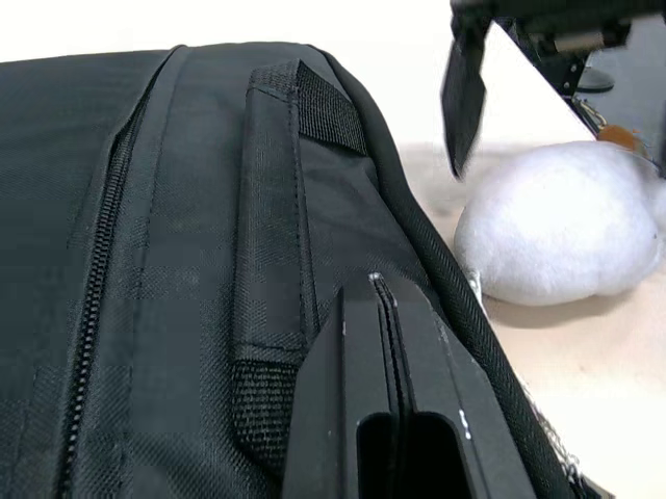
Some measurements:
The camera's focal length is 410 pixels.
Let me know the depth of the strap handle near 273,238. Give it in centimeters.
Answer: 11.8 cm
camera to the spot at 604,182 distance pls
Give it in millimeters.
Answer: 148 mm
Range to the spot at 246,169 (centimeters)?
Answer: 13.6 cm
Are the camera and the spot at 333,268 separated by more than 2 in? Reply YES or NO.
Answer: YES
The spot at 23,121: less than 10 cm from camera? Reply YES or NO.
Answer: NO
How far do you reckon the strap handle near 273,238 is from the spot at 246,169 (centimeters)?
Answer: 3.2 cm
